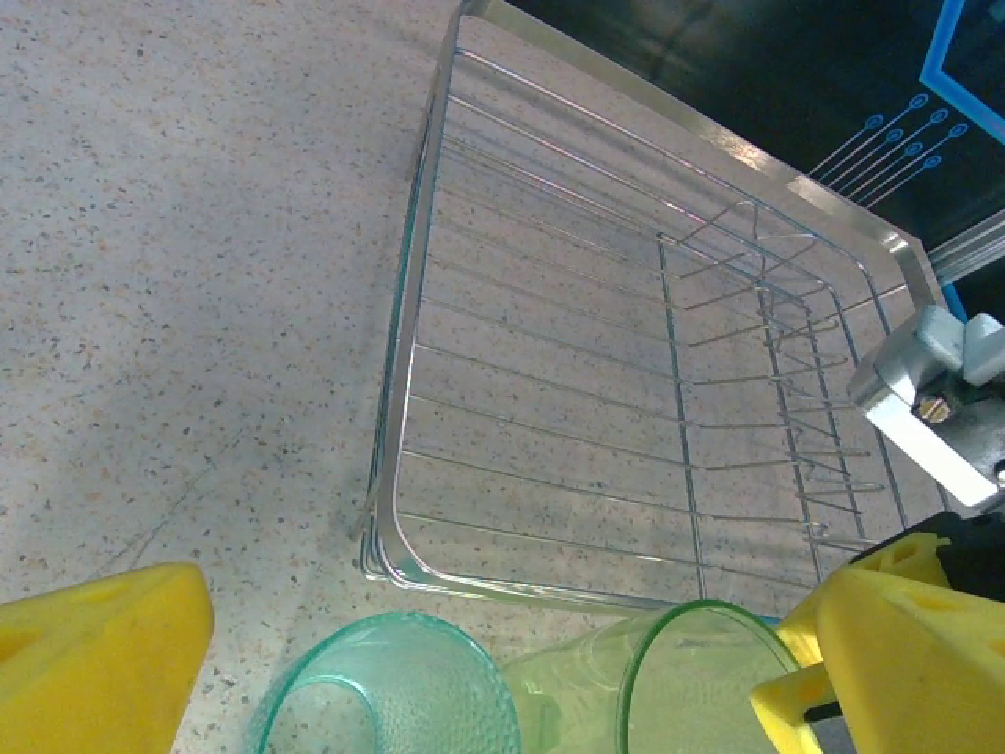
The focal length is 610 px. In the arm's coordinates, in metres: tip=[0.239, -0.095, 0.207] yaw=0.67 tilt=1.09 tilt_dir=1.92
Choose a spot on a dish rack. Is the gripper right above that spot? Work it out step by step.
Dish rack: at (619, 428)
Spot straight below the gripper: (258, 678)
Offset right in the picture ≈ 0.194 m
Offset up in the picture ≈ 0.155 m
Picture right, in the arm's axes = (cos(yaw), sin(yaw)) = (cos(0.67), sin(0.67)) = (0.784, 0.621)
Picture up, in the arm's axes = (-sin(yaw), cos(yaw)) = (-0.621, 0.784)
Move = offset right × picture right + offset up × picture up = 0.194 × (0.784, 0.621) + 0.155 × (-0.621, 0.784) = (0.056, 0.242) m
New position = tip + move = (0.239, -0.095) + (0.056, 0.242) = (0.295, 0.147) m
Distance to move = √(0.056² + 0.242²) = 0.248 m
Lined up (within 0.02 m)? 0.248 ≥ 0.02, so no
